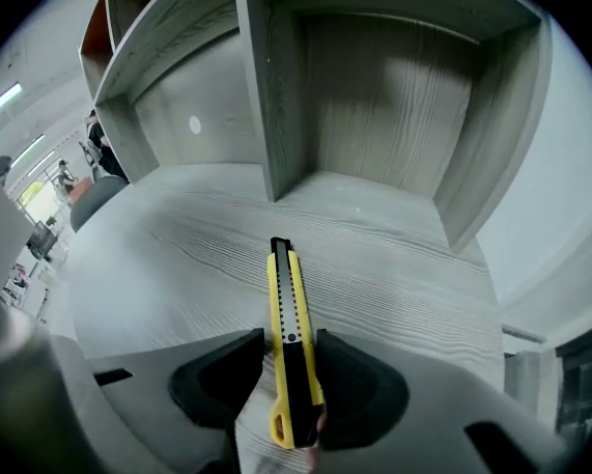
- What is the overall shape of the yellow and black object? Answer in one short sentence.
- It is long and narrow.
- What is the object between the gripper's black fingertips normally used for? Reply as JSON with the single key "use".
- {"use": "cutting things"}
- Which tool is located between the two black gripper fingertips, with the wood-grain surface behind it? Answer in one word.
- Knife
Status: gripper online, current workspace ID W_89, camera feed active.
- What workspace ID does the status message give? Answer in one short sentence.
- The workspace ID is W_89.
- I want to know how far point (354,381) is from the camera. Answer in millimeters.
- Around 51 millimeters.
